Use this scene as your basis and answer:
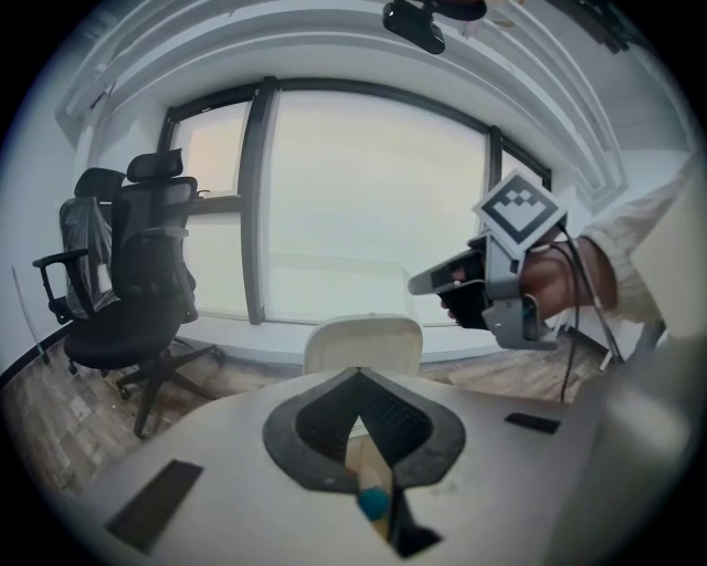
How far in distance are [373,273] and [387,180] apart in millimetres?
626

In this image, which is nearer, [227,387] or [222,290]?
[227,387]

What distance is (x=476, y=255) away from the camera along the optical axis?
0.14 m

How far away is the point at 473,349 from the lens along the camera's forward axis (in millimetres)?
1014

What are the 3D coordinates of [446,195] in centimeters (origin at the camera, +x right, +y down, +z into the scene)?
(65.2, -63.5, 101.3)

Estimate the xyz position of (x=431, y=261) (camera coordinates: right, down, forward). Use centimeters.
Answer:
(56.2, -16.8, 115.6)

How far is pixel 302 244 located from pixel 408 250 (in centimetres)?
71.9

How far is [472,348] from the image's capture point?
101.1 centimetres

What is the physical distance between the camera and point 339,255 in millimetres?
1086

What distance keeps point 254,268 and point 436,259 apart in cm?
127.2

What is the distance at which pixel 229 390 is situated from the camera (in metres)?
0.62

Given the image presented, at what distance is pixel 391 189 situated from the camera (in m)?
0.98

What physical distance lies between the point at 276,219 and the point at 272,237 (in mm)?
119

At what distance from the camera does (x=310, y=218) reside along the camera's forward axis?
1.00 m

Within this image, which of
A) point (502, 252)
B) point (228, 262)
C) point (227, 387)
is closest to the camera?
point (502, 252)

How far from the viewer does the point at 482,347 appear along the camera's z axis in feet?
3.36

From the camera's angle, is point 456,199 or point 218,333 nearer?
point 218,333
